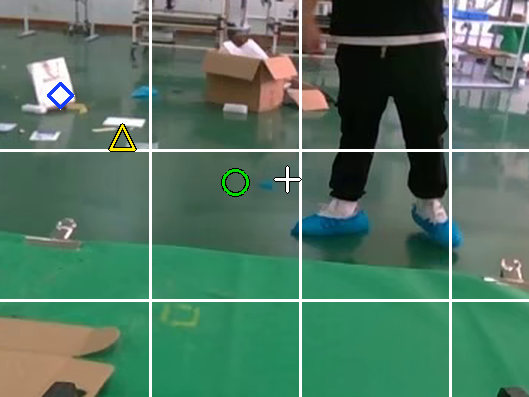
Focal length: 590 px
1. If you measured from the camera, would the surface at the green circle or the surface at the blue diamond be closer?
the surface at the green circle
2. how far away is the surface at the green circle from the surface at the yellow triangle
94 centimeters
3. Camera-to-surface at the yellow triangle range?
359 centimeters
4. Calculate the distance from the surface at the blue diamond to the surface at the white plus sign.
180 centimeters
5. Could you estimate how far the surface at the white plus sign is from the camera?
318 centimeters
